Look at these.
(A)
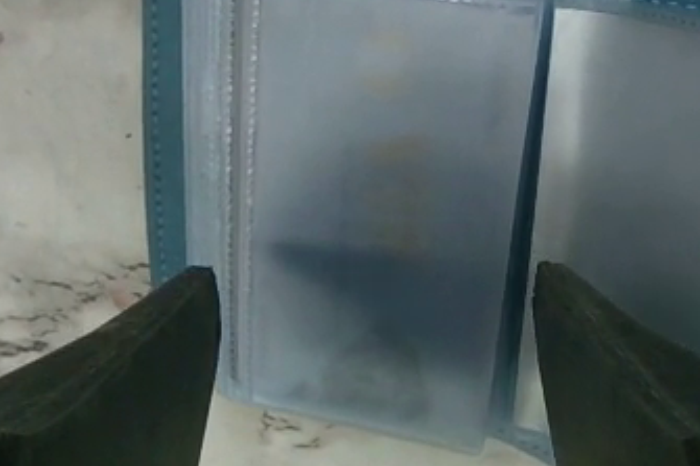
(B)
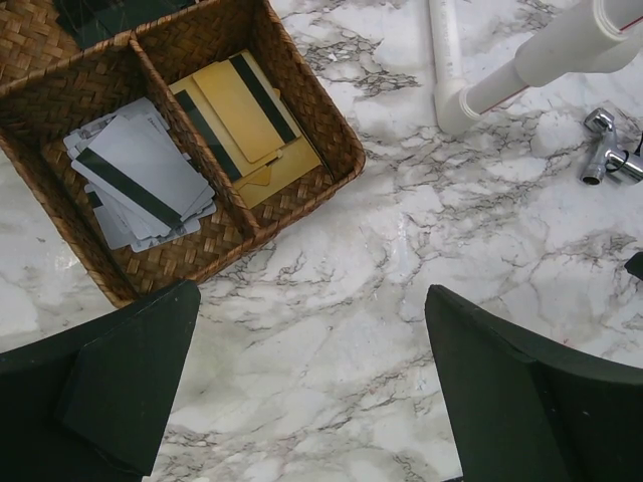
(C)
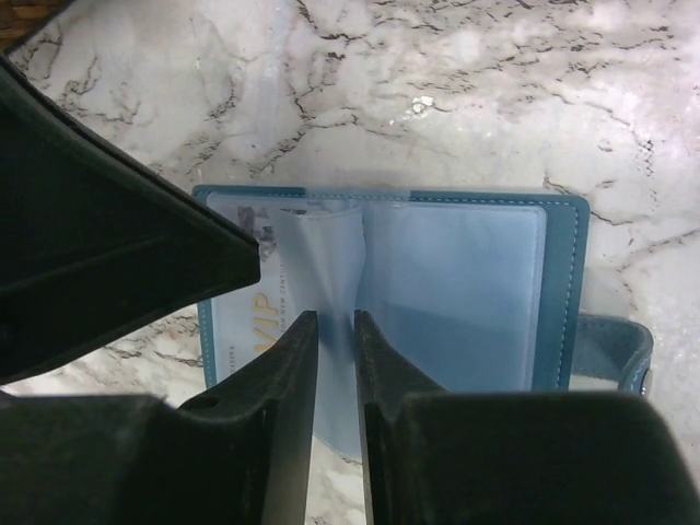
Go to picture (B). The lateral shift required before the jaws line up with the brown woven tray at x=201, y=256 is 0.092 m left.
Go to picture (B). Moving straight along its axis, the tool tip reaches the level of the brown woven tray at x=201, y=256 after 0.115 m.
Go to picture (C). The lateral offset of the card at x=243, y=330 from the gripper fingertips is 0.043 m left.
